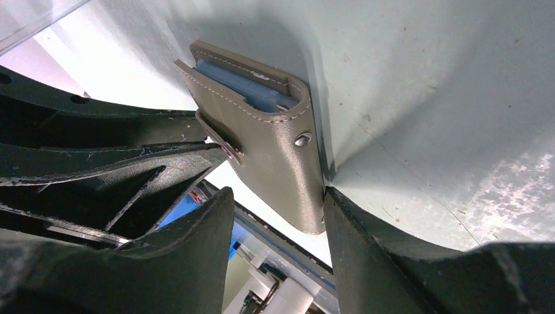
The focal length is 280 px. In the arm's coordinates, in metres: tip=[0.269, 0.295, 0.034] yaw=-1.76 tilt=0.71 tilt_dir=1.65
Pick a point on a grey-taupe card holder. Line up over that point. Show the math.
Grey-taupe card holder: pixel (266, 140)
Going straight down, the gripper lands at: (278, 190)
Gap right in the image ≈ -0.003 m
Gap up in the image ≈ 0.050 m
Image right, in the arm's axes = (cos(yaw), sin(yaw)) = (cos(-1.76), sin(-1.76)) = (-0.188, -0.982)
Image up, in the arm's axes = (-sin(yaw), cos(yaw)) = (0.982, -0.188)
Move = gap right × image right + gap up × image up = -0.003 × (-0.188, -0.982) + 0.050 × (0.982, -0.188) = (0.050, -0.006) m
Goal = tip + move = (0.269, 0.295) + (0.050, -0.006) = (0.319, 0.289) m
Distance to move = √(0.050² + (-0.006)²) = 0.050 m
Lined up before the move (within 0.02 m)? 0.050 ≥ 0.02, so no
